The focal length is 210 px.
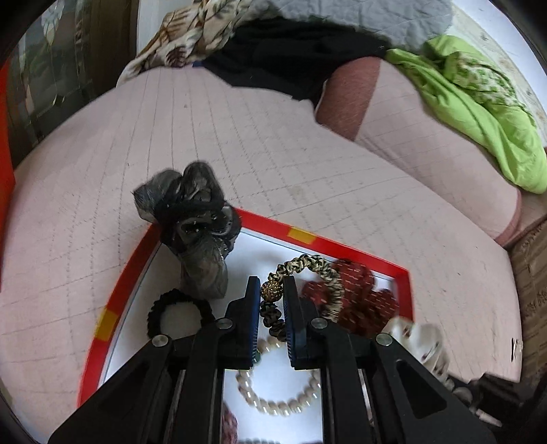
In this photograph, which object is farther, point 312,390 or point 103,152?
point 103,152

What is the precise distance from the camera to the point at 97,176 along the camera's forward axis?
20.4 cm

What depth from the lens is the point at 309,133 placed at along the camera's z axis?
1.211 ft

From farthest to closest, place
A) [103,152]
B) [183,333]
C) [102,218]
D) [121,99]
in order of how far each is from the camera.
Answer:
[121,99], [103,152], [102,218], [183,333]

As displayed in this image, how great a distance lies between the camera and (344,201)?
11.01 inches

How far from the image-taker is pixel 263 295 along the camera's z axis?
11.9 centimetres

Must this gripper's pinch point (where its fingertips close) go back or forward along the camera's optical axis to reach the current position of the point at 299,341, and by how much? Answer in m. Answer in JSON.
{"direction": "back", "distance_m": 0.058}

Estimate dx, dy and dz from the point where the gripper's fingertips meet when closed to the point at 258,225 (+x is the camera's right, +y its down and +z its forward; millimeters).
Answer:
(-13, -38, 66)

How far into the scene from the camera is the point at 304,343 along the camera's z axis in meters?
0.07

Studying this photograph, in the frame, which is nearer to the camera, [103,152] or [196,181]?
[196,181]

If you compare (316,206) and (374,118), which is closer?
(316,206)

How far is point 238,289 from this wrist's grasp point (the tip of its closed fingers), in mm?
52

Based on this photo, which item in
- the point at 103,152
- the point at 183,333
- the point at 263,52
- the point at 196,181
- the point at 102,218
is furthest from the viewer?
the point at 263,52

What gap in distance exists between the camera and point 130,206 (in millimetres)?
194

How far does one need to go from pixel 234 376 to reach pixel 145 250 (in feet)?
0.41

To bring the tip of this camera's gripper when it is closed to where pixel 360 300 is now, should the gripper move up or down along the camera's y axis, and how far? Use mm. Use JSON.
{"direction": "down", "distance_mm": 27}

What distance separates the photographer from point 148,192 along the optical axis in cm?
10.4

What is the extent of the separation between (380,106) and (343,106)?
84mm

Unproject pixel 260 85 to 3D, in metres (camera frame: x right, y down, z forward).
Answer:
(-0.027, -0.330, 0.402)

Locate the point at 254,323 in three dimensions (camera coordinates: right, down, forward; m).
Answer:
(-0.007, 0.041, 0.084)

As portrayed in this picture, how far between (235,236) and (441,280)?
0.32 meters

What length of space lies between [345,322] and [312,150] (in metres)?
0.28

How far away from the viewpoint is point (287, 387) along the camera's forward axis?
131 mm

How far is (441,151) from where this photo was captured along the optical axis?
0.35 metres

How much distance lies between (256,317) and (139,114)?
0.40 m

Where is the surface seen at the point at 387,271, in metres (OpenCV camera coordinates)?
(0.130, 0.048, 0.208)

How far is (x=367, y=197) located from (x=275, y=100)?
28.6 cm
